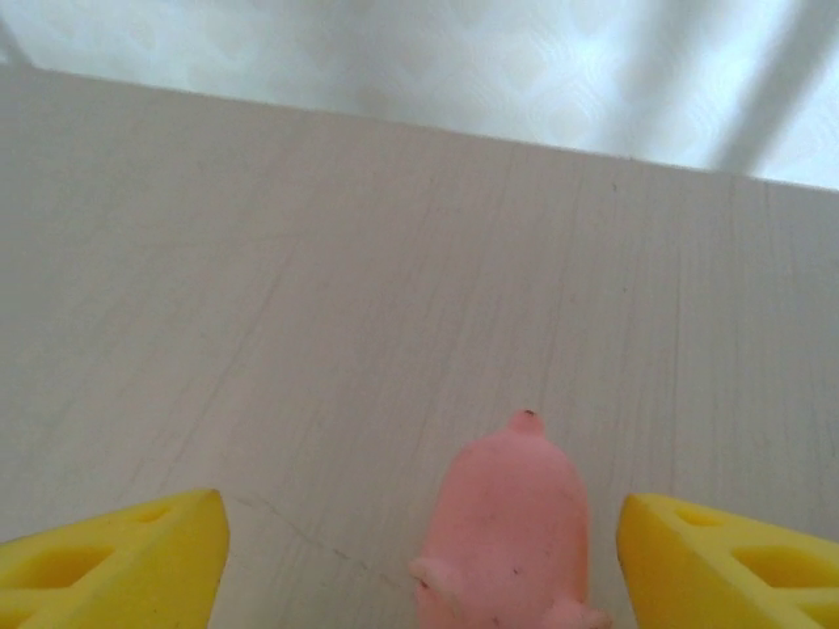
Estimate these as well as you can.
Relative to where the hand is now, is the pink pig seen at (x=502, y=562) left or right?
right
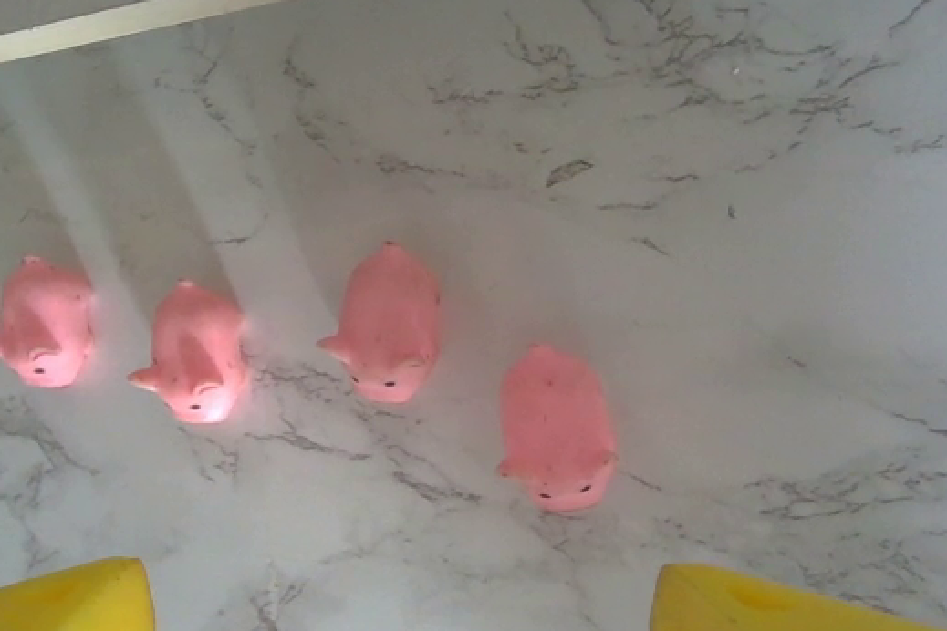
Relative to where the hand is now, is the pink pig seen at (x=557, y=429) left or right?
right
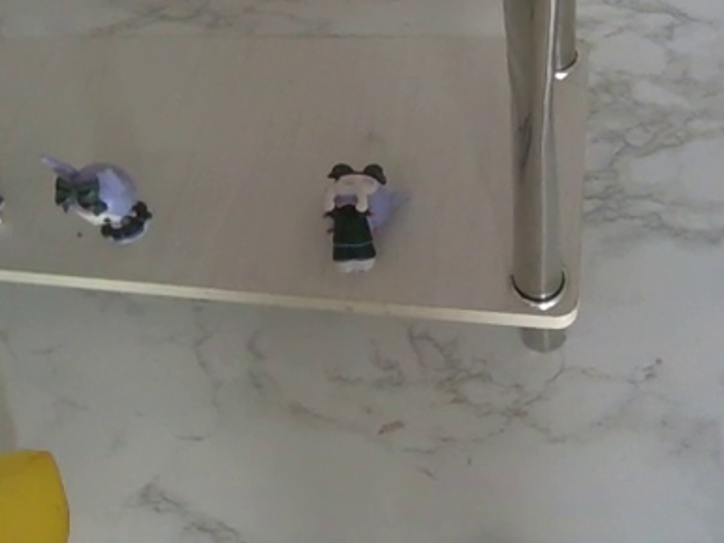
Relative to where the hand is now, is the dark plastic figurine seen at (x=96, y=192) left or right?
left
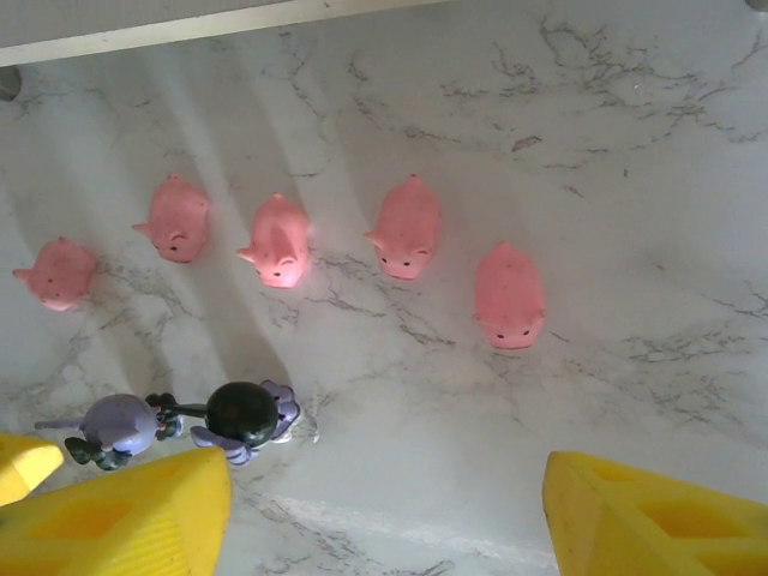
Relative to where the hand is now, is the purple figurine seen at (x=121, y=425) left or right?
left
